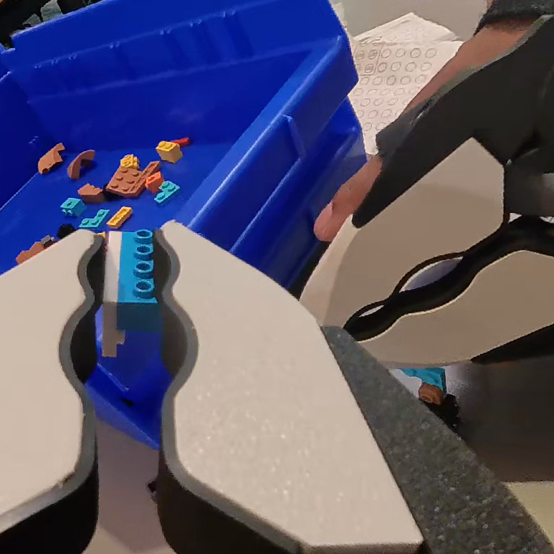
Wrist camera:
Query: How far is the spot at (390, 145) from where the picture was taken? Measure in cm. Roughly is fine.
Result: It's roughly 21cm from the lens.
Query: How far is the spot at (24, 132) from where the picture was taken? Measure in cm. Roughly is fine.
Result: It's roughly 44cm from the lens.
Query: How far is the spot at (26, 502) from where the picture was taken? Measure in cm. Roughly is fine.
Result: It's roughly 6cm from the lens.
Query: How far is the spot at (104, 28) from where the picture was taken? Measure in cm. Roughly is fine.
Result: It's roughly 35cm from the lens.
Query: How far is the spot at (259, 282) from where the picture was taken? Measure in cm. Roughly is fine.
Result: It's roughly 11cm from the lens.
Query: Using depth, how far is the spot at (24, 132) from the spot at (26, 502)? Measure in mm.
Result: Approximately 448mm.
